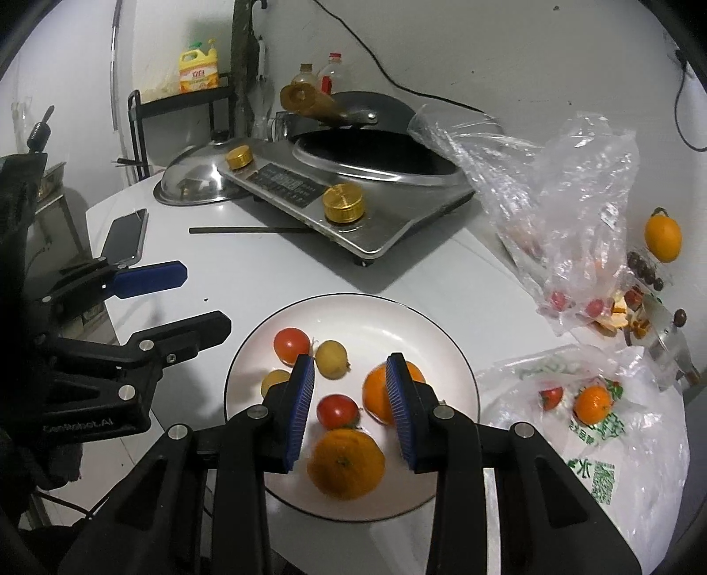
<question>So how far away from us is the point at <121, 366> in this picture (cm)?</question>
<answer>7.7 centimeters</answer>
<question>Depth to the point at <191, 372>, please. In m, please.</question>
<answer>0.195 meters</answer>
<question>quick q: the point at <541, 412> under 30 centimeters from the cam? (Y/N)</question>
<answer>Y</answer>
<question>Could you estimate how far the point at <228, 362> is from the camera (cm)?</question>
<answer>20.9 centimeters</answer>
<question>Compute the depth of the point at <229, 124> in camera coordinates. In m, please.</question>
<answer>0.793 meters</answer>
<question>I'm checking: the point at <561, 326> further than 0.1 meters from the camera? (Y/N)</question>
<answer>Y</answer>
